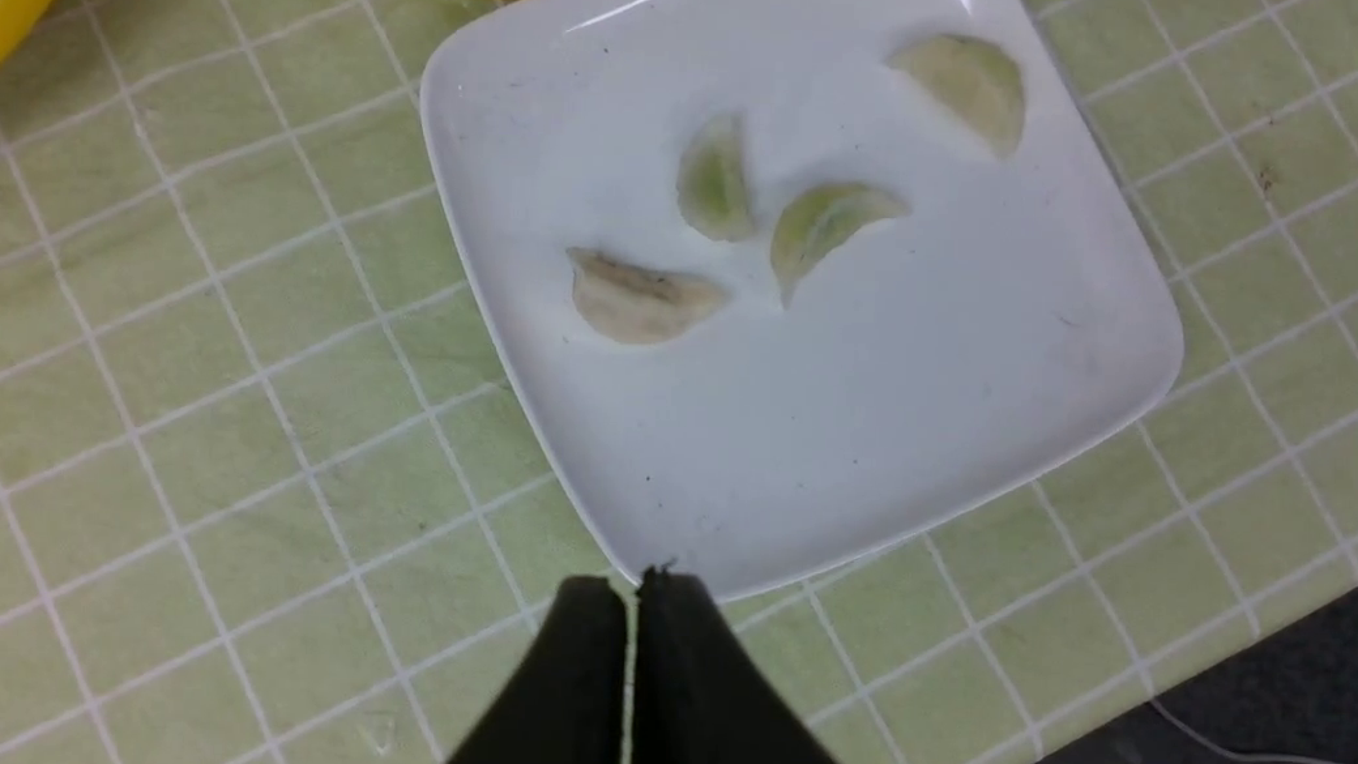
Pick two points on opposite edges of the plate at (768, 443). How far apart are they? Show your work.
True span ≈ 23.8 cm
Edges: (503, 359), (1076, 111)
Span in pixels = √((1076 − 503)² + (359 − 111)²) = 624 px
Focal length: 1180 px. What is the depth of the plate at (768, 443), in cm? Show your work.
Distance from the camera = focal length × true span / span in pixels = 1180 × 23.8 / 624 = 45.0 cm
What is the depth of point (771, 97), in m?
0.455
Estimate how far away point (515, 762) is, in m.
0.081
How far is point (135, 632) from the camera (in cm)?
40.3
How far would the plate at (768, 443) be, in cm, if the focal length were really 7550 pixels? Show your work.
Distance from the camera = focal length × true span / span in pixels = 7550 × 23.8 / 624 = 288.0 cm
